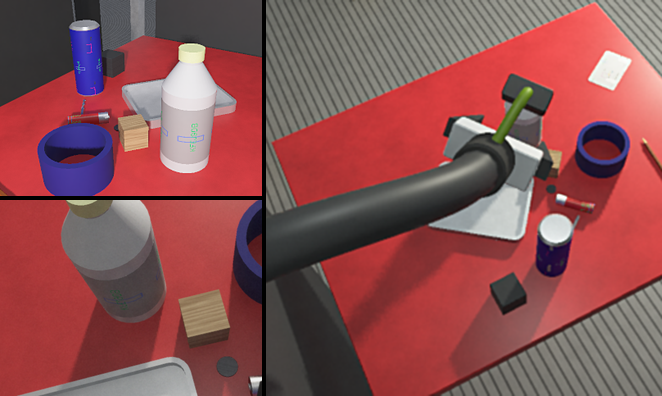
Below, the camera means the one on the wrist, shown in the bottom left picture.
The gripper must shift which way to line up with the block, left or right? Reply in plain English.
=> I'm going with right.
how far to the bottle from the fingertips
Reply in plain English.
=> The gap is 16.1 centimetres.
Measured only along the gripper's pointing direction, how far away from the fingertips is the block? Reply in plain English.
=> Around 19.4 centimetres forward.
